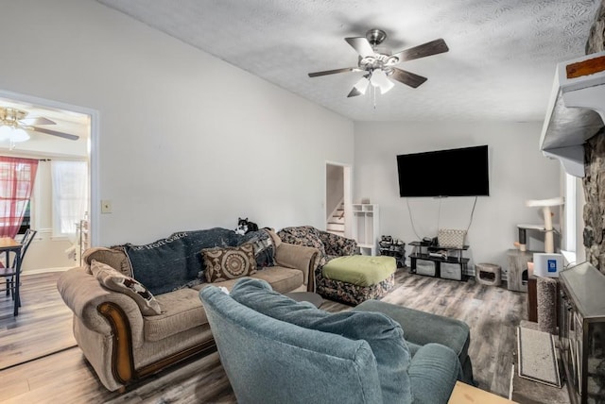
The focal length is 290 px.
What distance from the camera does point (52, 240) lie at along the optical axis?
5.46 m

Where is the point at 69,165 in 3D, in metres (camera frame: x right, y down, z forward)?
(-4.49, -0.70, 5.61)

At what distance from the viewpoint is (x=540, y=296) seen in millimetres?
2551

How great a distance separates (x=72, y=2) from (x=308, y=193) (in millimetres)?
3643

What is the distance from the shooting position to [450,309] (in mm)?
3420

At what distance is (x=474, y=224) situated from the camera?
191 inches

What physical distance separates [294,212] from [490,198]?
3170 mm

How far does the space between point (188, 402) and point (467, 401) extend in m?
1.67

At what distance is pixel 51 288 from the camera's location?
4.32m

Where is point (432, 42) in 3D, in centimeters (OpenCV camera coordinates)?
(94, -116, 211)

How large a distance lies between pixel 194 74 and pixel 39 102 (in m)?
1.51

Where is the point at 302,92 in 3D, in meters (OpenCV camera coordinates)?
(0.01, -1.71, 4.53)

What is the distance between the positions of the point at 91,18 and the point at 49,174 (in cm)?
427

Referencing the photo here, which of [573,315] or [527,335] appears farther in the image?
[527,335]

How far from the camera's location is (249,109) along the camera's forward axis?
13.2ft

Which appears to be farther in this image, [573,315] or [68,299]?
[68,299]

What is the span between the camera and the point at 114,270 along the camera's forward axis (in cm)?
229

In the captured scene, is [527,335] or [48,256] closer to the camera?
[527,335]

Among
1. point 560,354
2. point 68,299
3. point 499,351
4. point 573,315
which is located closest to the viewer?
point 573,315

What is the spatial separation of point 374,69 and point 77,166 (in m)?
5.86

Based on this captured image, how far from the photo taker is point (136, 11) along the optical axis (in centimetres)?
275

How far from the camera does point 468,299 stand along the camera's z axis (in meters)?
3.75

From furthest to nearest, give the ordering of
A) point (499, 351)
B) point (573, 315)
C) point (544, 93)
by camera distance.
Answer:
point (544, 93) > point (499, 351) > point (573, 315)
